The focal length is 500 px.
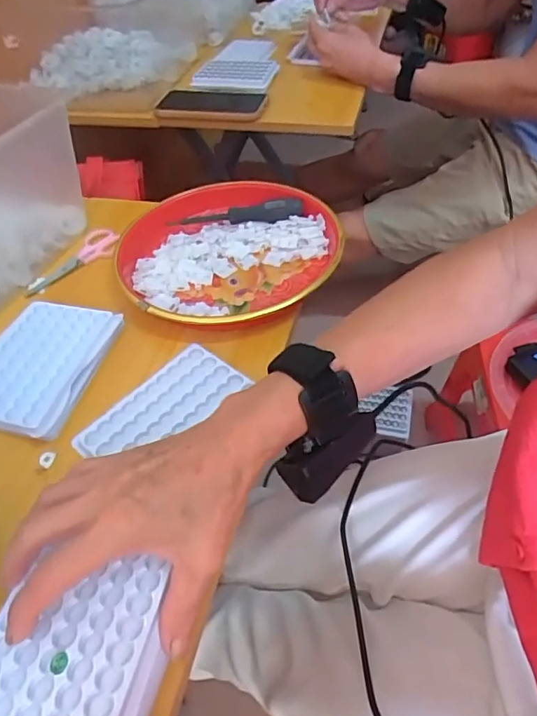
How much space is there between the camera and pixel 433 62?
0.693 meters

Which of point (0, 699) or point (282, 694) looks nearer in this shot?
point (0, 699)

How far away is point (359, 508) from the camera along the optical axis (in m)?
0.480

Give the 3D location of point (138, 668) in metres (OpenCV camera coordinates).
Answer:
(-0.065, 0.155, 0.260)

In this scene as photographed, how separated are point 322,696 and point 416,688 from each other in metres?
0.087

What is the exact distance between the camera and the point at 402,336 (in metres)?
0.308

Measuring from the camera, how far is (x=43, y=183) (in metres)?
0.517

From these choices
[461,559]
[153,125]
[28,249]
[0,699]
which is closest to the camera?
[0,699]

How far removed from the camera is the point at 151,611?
0.275 metres

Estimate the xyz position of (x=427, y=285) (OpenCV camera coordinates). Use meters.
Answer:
(0.100, -0.046, 0.313)

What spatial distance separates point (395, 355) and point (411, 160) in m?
0.993

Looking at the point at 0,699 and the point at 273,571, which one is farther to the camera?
the point at 273,571

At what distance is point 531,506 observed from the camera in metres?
0.304

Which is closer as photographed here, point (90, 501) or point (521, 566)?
point (90, 501)

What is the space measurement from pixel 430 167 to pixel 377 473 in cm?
76.5

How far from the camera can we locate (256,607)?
503 millimetres

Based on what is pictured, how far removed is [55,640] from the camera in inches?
10.65

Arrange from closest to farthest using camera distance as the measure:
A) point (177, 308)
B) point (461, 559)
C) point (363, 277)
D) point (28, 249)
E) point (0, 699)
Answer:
point (0, 699) → point (461, 559) → point (177, 308) → point (28, 249) → point (363, 277)

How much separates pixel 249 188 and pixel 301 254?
11.7cm

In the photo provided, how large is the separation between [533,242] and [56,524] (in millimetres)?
307

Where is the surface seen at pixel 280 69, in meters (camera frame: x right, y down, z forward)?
(0.019, -0.473, 0.805)

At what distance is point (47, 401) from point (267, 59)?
0.698 meters

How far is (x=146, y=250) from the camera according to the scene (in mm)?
532
